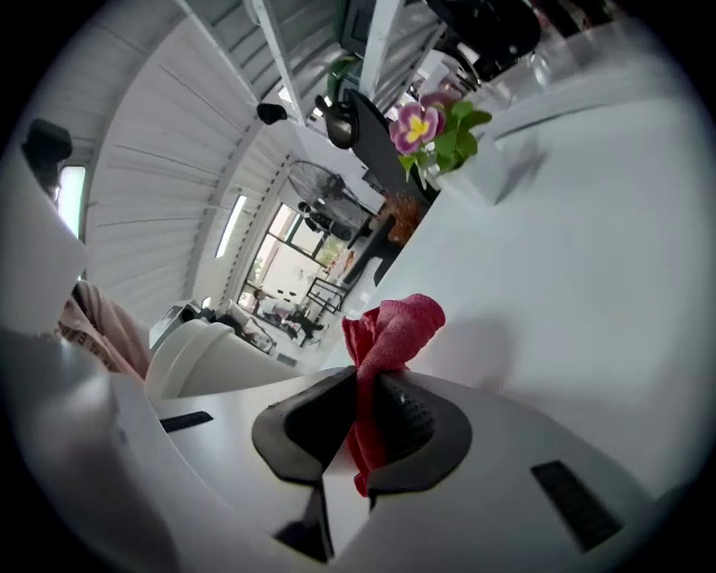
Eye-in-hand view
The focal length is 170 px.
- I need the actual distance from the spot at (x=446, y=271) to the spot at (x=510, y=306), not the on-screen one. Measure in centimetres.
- Roughly 9.3 cm in a straight line.
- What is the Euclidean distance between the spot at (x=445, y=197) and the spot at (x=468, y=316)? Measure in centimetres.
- It's about 25.3 cm.
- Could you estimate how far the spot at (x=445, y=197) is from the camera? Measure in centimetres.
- Close to 28.8 cm.
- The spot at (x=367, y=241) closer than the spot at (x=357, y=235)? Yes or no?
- yes
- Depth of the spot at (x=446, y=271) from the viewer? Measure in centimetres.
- About 19.4 cm.
